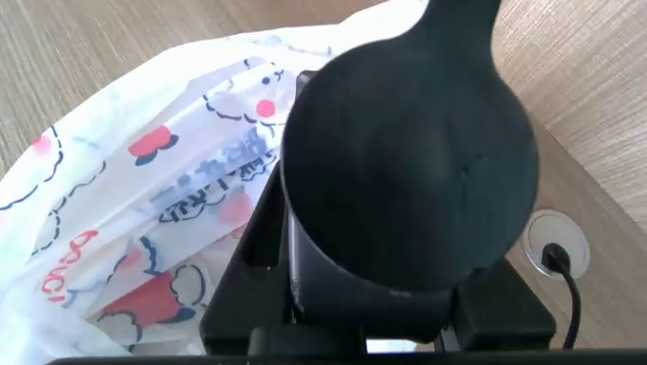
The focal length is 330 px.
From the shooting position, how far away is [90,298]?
20.7 centimetres

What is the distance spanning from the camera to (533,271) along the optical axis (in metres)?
0.264

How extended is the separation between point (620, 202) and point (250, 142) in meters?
0.317

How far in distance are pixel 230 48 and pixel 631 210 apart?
347mm

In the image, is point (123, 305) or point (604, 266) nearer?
point (123, 305)

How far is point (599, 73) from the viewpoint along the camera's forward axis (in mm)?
248

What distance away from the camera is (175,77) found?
21.5 cm

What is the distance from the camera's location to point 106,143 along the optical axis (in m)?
0.202

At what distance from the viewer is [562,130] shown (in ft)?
0.965

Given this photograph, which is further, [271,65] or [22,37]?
[22,37]

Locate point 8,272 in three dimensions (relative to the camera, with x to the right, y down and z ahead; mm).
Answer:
(-155, 44, 163)

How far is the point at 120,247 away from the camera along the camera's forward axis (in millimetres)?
216

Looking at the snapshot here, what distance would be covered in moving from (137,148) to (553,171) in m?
0.341

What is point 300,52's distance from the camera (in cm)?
22.0

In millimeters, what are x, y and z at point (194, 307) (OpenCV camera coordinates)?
(-85, 83, 220)

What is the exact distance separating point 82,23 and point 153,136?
6.67 inches

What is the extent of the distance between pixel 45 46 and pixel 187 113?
0.170 metres

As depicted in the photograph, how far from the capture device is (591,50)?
0.802ft

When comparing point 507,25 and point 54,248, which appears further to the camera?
point 507,25

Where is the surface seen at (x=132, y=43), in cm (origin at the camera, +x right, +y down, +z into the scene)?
(-16.8, -12.3, 29.0)

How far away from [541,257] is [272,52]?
26.0cm
